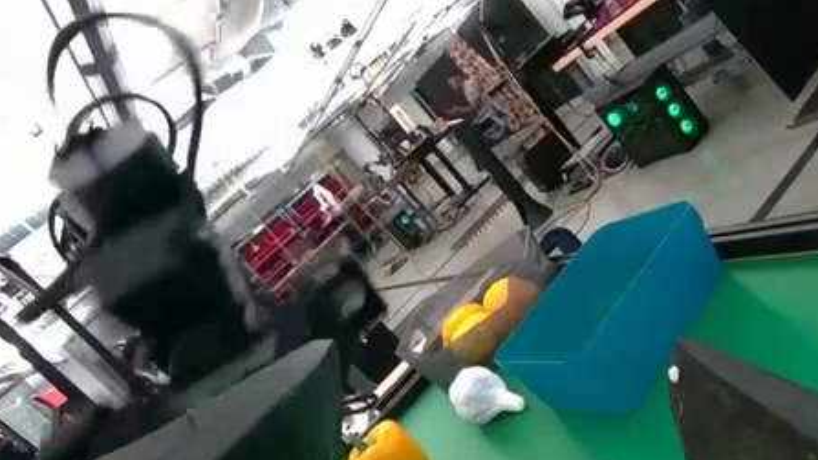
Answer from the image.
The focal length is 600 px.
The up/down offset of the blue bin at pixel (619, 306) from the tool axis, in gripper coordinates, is 12.3 cm down.
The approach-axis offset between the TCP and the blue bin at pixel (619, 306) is 29.8 cm.
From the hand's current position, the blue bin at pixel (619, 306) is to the right.
